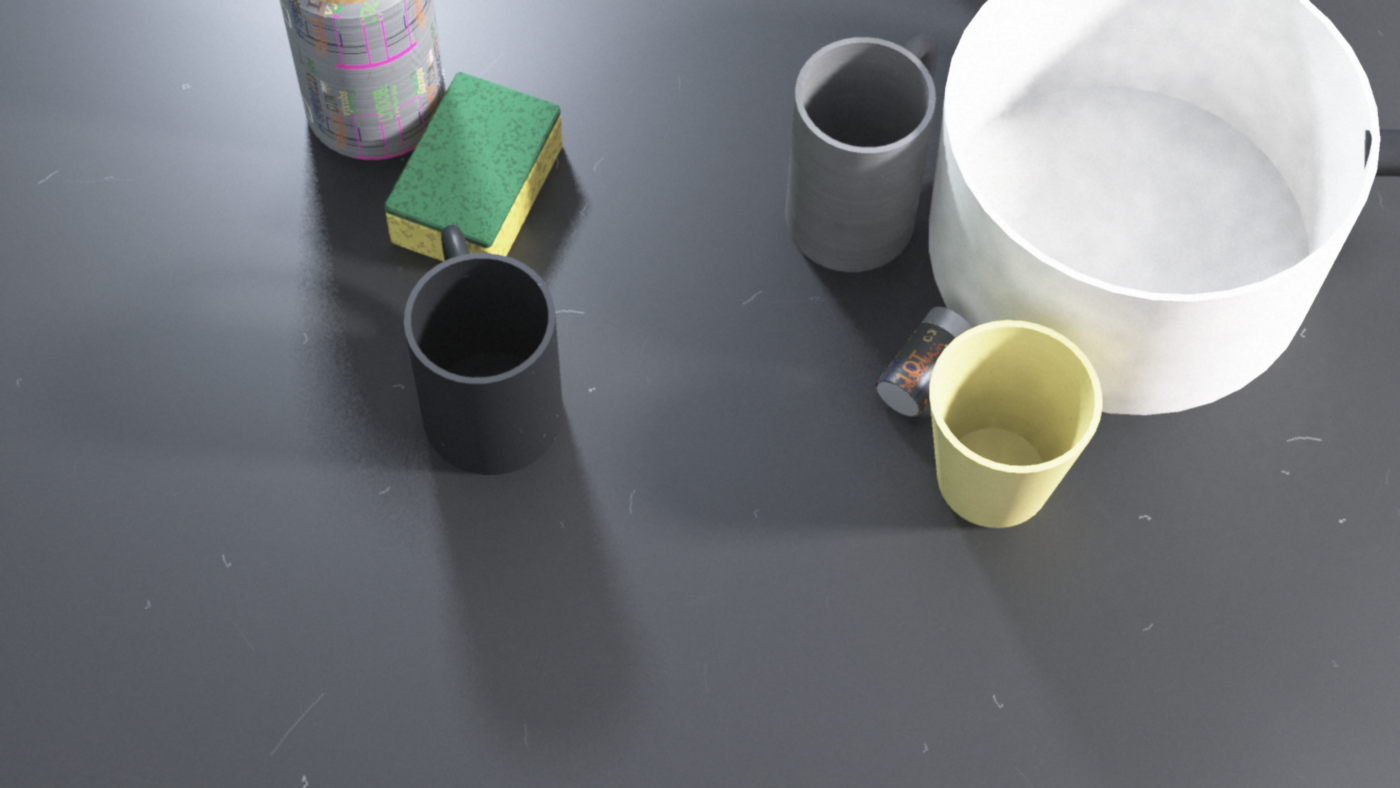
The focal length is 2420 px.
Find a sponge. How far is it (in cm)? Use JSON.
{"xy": [475, 168], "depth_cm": 119.5}
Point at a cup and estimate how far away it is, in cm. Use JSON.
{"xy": [1009, 419], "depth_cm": 115.8}
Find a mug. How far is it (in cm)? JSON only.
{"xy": [852, 184], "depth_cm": 114.1}
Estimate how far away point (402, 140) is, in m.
1.223
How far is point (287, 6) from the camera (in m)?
1.142
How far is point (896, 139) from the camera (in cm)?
120.3
